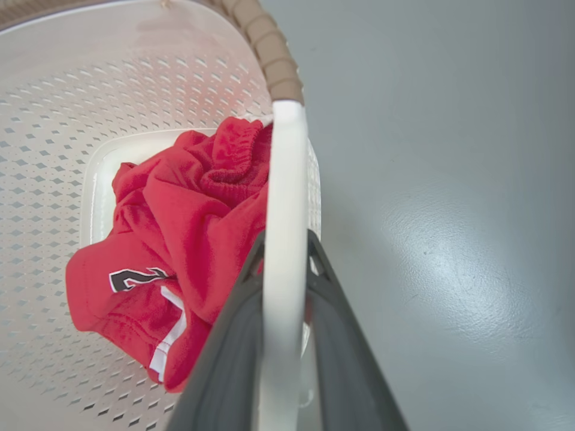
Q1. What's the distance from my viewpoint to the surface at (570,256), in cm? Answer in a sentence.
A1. Along the camera's viewing axis, the surface at (570,256) is 17.3 centimetres out.

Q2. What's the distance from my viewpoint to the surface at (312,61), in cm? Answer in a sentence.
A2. Along the camera's viewing axis, the surface at (312,61) is 22.1 centimetres out.

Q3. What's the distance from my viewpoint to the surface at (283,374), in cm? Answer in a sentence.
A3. Along the camera's viewing axis, the surface at (283,374) is 7.1 centimetres out.

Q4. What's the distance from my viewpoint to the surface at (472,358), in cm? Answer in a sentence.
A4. Along the camera's viewing axis, the surface at (472,358) is 18.6 centimetres out.

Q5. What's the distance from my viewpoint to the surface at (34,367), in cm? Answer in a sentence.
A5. Along the camera's viewing axis, the surface at (34,367) is 19.0 centimetres out.

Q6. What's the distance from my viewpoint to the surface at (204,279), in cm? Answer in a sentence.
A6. Along the camera's viewing axis, the surface at (204,279) is 12.6 centimetres out.

